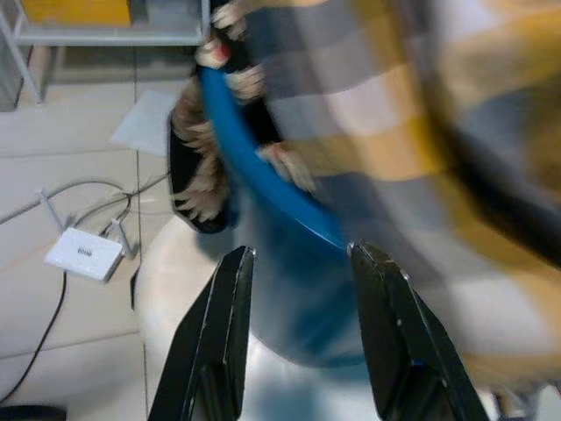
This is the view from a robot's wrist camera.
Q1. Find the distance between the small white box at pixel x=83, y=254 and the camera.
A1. I'd estimate 36.0 inches.

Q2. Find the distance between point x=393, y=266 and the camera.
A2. I'd estimate 3.6 inches.

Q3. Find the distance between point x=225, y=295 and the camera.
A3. I'd estimate 3.3 inches.

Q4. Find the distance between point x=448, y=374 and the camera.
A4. I'd estimate 2.7 inches.

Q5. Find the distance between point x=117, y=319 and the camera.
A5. I'd estimate 33.3 inches.

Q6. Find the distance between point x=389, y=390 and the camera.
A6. I'd estimate 3.0 inches.

